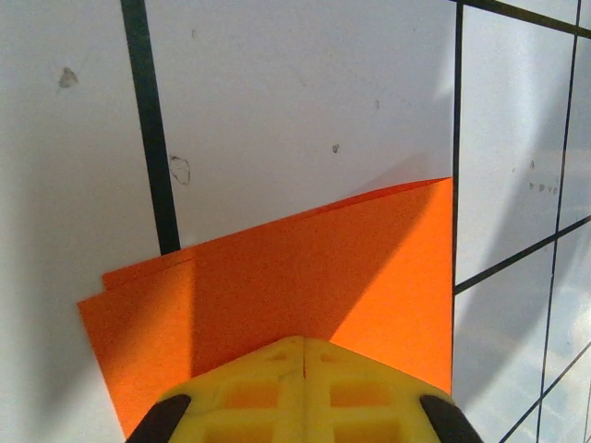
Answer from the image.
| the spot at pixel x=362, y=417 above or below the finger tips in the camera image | below |
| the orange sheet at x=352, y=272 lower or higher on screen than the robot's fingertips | higher |
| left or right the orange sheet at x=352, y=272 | right |
